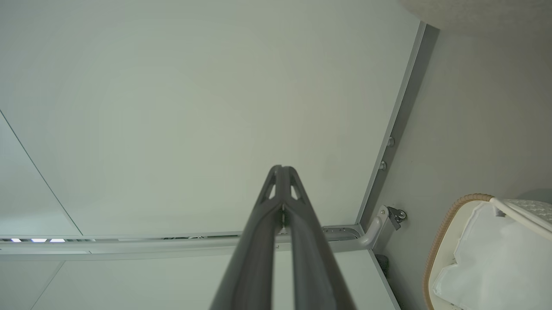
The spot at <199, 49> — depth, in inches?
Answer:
The camera is 20.4 inches from the spot at <199, 49>.
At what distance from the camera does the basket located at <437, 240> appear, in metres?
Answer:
It's 0.402 metres away.
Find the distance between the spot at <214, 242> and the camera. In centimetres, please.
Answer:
81.1 centimetres.
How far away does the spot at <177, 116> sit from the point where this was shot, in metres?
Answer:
Close to 0.595 metres.
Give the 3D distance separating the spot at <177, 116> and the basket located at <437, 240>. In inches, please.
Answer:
Somewhere around 26.8 inches.
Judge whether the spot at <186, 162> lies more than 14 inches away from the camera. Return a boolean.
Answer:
True
